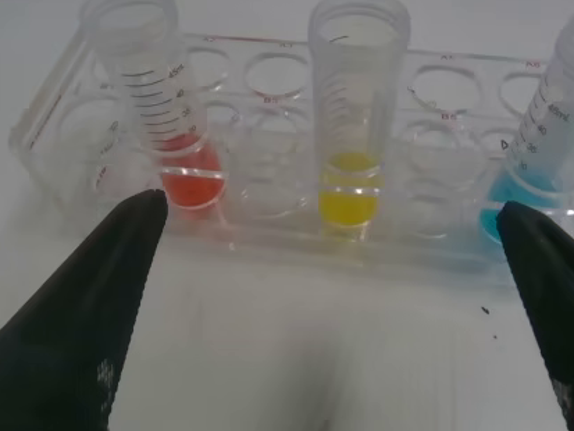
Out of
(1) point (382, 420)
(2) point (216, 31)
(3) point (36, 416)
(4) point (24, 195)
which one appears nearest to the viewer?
(3) point (36, 416)

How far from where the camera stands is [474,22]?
0.33 metres

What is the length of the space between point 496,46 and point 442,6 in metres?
0.06

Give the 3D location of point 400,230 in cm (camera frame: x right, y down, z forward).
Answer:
(5.9, 0.8, 23.2)

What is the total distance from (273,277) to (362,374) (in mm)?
63

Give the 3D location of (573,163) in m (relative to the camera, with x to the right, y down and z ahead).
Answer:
(0.098, -0.018, 0.153)

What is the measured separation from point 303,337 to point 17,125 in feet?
0.72

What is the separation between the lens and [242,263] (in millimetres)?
230

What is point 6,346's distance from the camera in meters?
0.07

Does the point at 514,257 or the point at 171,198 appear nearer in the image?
the point at 514,257

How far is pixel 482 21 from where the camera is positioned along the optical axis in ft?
1.08

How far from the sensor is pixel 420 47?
0.32 m

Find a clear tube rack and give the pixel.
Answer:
(277, 200)

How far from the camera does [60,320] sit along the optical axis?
0.08m

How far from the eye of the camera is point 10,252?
0.800 ft

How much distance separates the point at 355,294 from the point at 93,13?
6.19 inches

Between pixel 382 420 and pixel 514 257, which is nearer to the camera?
pixel 514 257

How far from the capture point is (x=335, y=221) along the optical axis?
216mm
